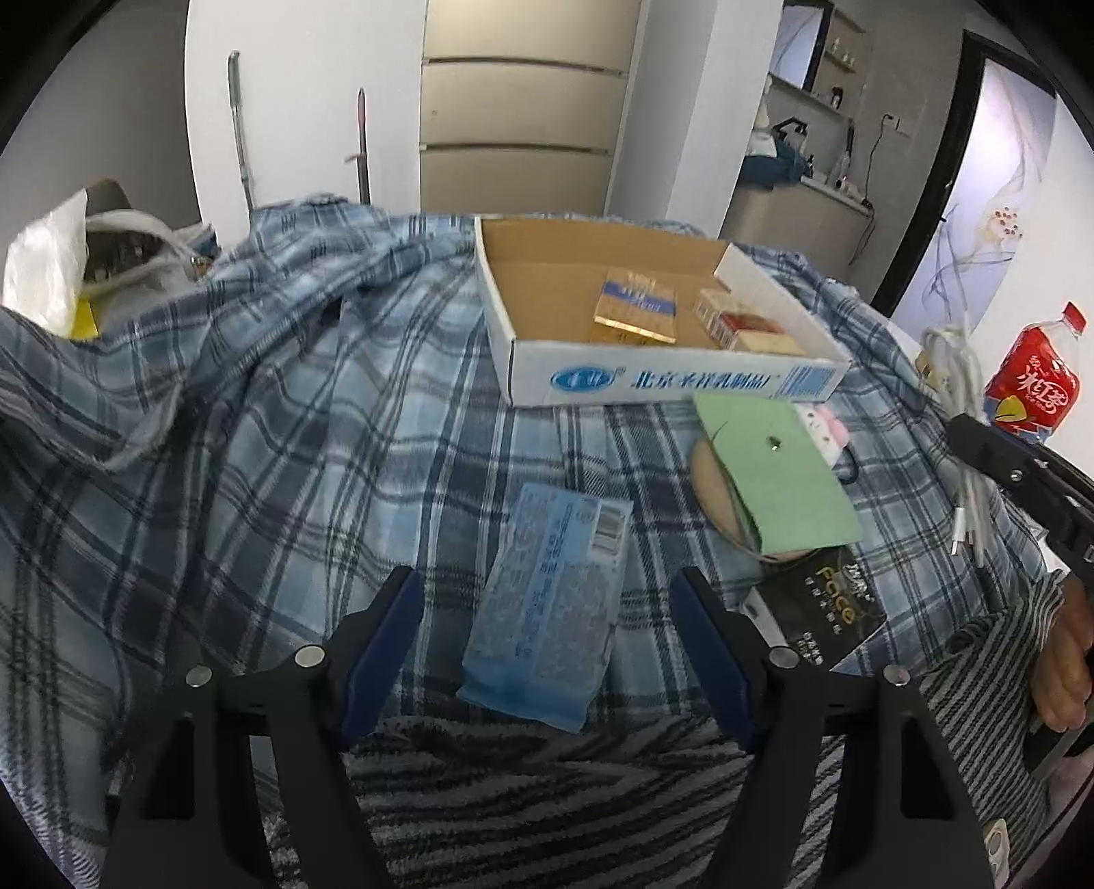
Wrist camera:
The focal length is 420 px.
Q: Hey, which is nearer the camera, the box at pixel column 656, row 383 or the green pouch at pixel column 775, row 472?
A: Pretty sure it's the green pouch.
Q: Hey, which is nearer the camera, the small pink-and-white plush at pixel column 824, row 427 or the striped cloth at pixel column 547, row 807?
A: Pretty sure it's the striped cloth.
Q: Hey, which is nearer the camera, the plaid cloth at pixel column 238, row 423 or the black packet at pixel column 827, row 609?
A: Pretty sure it's the black packet.
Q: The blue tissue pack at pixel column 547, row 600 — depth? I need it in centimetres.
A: I'd estimate 12 cm.
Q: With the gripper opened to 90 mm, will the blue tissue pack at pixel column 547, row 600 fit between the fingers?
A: Yes
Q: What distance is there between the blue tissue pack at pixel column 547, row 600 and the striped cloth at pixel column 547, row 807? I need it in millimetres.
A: About 63 mm.
